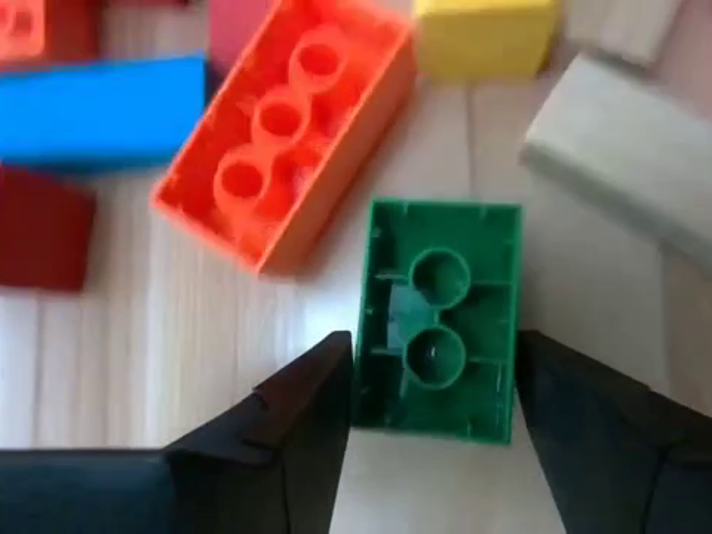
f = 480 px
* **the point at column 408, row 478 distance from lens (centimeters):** 11.4
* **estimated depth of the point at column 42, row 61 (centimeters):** 13.0
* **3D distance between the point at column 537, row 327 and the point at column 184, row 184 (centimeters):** 8.9
